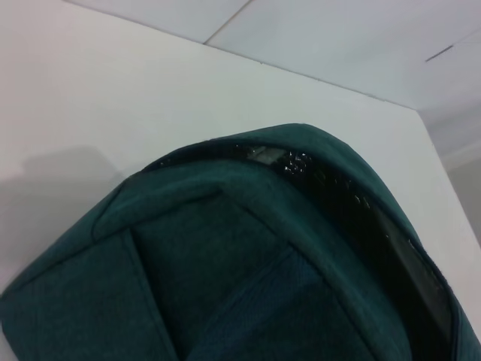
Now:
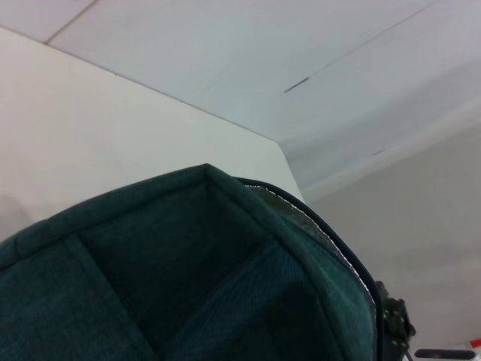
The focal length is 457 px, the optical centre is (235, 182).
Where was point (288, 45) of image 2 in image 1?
[431, 17]
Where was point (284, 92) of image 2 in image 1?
[425, 62]
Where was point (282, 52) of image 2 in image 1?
[423, 24]
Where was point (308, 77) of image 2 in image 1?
[452, 45]
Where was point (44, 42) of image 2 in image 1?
[203, 43]
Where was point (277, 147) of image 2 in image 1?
[416, 116]
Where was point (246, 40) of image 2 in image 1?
[386, 18]
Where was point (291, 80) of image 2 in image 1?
[433, 50]
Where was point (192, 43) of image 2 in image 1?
[332, 27]
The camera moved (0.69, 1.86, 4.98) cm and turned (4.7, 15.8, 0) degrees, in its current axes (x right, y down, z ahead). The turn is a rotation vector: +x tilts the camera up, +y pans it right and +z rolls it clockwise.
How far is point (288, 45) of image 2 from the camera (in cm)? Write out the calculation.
Same point in image 1: (431, 17)
Lens distortion: small
With the camera's turn undone = (431, 17) rotated by (-4.7, -15.8, 0) degrees = (292, 69)
Shift in y = 69 - 45 = 24 px
Pixels from centre = 69 - 182 = -113 px
Depth = (focal length * move down - pixels from centre * move ahead) / shift = (457 * 1.86 - (-113) * 4.98) / 24 = (850.02 - (-562.74)) / 24 = 1412.76 / 24 = 58.9 cm
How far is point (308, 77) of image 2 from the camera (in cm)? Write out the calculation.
Same point in image 1: (452, 45)
Lens distortion: small
With the camera's turn undone = (452, 45) rotated by (-4.7, -15.8, 0) degrees = (310, 95)
Shift in y = 95 - 77 = 18 px
Pixels from centre = 95 - 182 = -87 px
Depth = (focal length * move down - pixels from centre * move ahead) / shift = (457 * 1.86 - (-87) * 4.98) / 18 = (850.02 - (-433.26)) / 18 = 1283.28 / 18 = 71.3 cm
